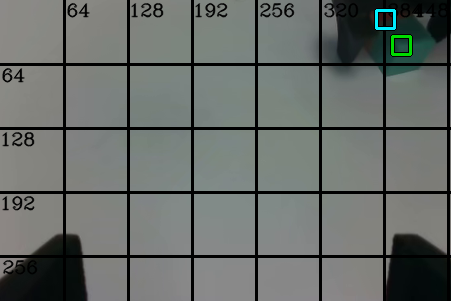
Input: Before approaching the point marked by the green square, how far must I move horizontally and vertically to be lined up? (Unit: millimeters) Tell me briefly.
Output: The offset is 155 mm to the right and 5 mm up.
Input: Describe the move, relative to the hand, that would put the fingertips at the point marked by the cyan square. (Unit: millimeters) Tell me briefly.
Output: Approximately 150 mm to the right, 24 mm up and 280 mm forward.
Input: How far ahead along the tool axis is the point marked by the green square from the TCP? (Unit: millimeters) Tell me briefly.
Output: Around 252 mm to go.
